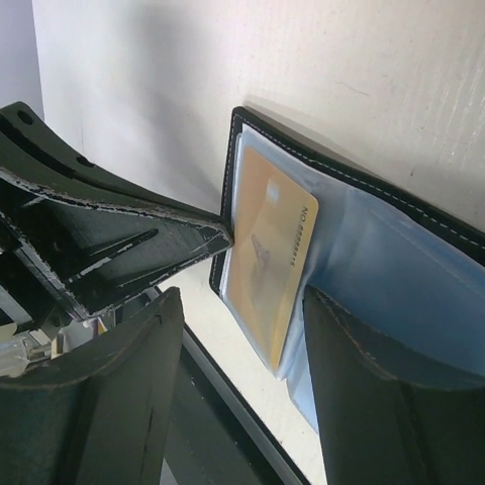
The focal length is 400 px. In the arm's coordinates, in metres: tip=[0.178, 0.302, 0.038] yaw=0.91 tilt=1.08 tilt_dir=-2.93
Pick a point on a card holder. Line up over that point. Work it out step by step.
Card holder: pixel (447, 290)
Going straight down, the gripper lands at: (287, 282)
Gap right in the picture ≈ 0.063 m
Gap up in the picture ≈ 0.016 m (as if seen from straight overhead; perspective puts the point's pixel below the landing spot)
Picture right, in the arm's axes = (cos(yaw), sin(yaw)) = (cos(0.91), sin(0.91)) = (0.614, 0.790)
Picture up, in the arm's axes = (-sin(yaw), cos(yaw)) = (-0.790, 0.614)
Move = gap right × picture right + gap up × picture up = 0.063 × (0.614, 0.790) + 0.016 × (-0.790, 0.614) = (0.026, 0.060) m
Target = tip + move = (0.178, 0.302) + (0.026, 0.060) = (0.204, 0.362) m
Distance to move = √(0.026² + 0.060²) = 0.065 m
Lined up before moving (within 0.02 m)? 0.065 ≥ 0.02, so no
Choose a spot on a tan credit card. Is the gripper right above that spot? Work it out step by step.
Tan credit card: pixel (277, 212)
Going straight down, the gripper lands at: (287, 282)
Gap right in the picture ≈ -0.006 m
Gap up in the picture ≈ 0.028 m
Picture right, in the arm's axes = (cos(yaw), sin(yaw)) = (cos(0.91), sin(0.91)) = (0.614, 0.790)
Picture up, in the arm's axes = (-sin(yaw), cos(yaw)) = (-0.790, 0.614)
Move = gap right × picture right + gap up × picture up = -0.006 × (0.614, 0.790) + 0.028 × (-0.790, 0.614) = (-0.026, 0.012) m
Target = tip + move = (0.178, 0.302) + (-0.026, 0.012) = (0.152, 0.314) m
Distance to move = √((-0.026)² + 0.012²) = 0.029 m
Lined up (within 0.02 m)? 0.029 ≥ 0.02, so no
